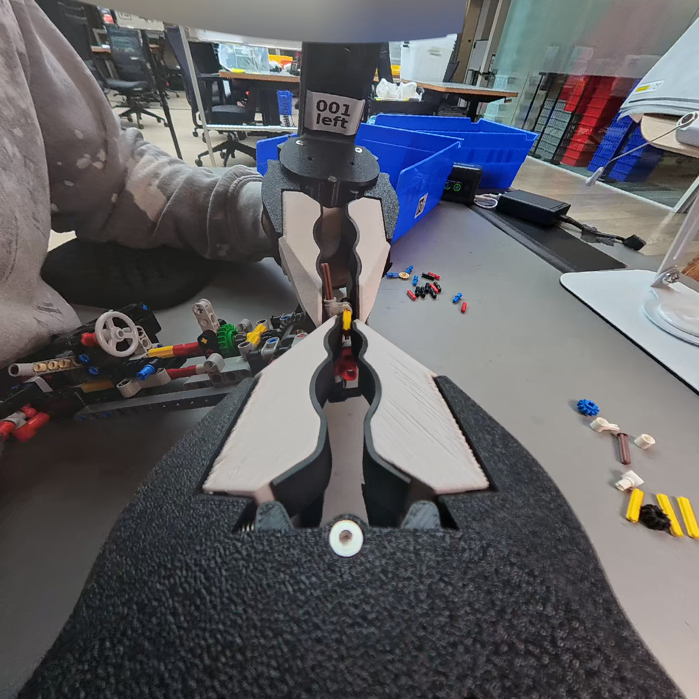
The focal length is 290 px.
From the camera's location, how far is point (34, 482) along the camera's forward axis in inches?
6.71

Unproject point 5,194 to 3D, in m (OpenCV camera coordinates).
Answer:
(-0.218, -0.098, 0.186)

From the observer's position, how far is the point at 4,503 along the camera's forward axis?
0.162 metres

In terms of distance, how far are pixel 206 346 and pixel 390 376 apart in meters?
0.124

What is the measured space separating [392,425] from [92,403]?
0.193 meters

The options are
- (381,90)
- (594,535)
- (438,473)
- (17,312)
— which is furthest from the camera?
(381,90)

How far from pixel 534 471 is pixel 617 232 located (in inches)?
131.30

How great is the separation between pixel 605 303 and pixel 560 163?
542.5cm

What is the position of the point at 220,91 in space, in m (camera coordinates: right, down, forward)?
(-1.259, -2.513, 2.861)

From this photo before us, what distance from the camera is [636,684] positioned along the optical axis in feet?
0.131

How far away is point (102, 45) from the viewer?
12.276 ft

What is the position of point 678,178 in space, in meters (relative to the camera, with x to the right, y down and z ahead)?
(4.079, -2.117, 3.632)

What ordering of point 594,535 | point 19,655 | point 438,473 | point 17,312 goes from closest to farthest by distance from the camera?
point 438,473
point 19,655
point 594,535
point 17,312

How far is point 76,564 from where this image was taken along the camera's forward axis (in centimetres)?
14.5

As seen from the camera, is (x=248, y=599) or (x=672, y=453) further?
(x=672, y=453)

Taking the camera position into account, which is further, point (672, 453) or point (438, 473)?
point (672, 453)

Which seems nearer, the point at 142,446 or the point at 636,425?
the point at 142,446

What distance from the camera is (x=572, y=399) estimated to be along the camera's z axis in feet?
0.779

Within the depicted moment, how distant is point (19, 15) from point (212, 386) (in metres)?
0.296

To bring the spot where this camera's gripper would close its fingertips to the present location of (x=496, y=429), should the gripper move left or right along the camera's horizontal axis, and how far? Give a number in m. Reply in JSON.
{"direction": "right", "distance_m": 0.039}

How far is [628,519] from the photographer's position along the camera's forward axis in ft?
0.571

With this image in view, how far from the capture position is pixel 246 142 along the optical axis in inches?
128.85

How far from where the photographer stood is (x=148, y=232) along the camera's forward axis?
12.08 inches

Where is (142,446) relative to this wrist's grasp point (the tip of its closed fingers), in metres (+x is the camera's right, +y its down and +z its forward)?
(-0.134, 0.077, 0.037)

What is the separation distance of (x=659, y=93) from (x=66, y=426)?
610 mm

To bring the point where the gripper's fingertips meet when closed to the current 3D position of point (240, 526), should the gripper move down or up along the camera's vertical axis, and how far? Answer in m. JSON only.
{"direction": "down", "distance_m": 0.049}

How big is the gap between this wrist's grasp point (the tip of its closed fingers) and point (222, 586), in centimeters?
12.0
